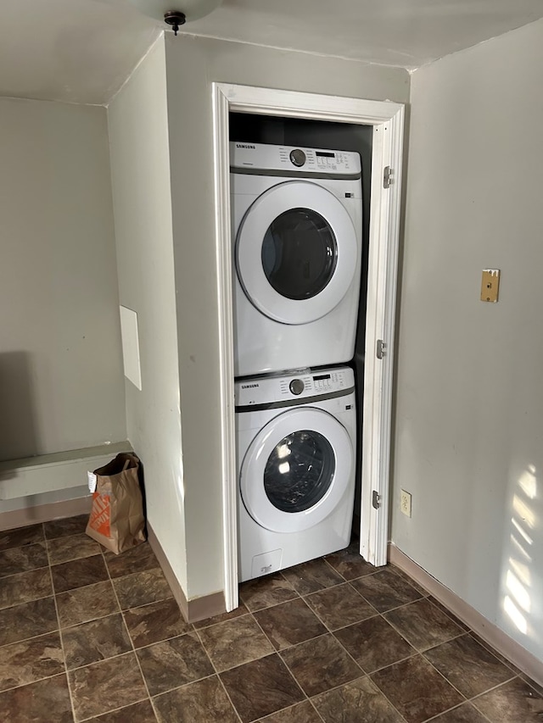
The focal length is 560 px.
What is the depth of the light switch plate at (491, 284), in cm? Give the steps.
Opposite edges: (491, 269), (489, 302)
Real size ≈ 11.2 cm
Size in the image = sqrt((491 - 489)^2 + (302 - 269)^2) = 33 px
Depth = focal length * real size / size in the image = 560 * 11.2 / 33 = 190.1 cm
